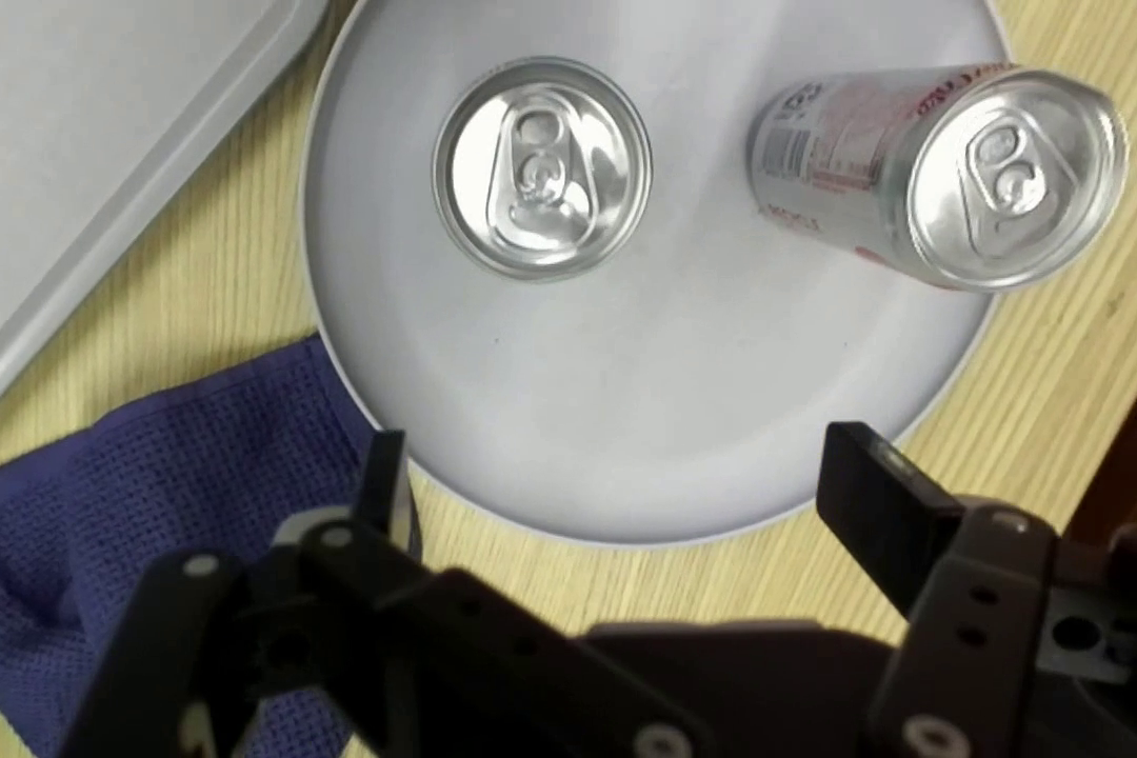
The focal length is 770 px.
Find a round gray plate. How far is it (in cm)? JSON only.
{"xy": [633, 412], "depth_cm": 32.4}
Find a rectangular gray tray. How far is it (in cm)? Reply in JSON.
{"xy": [1, 159], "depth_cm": 29.6}
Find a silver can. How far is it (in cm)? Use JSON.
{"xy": [937, 175], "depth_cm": 18.9}
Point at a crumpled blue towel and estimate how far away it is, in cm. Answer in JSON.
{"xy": [167, 483], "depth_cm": 29.0}
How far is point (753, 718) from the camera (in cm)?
7.9
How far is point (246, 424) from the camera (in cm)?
30.9
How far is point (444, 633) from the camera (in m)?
0.086
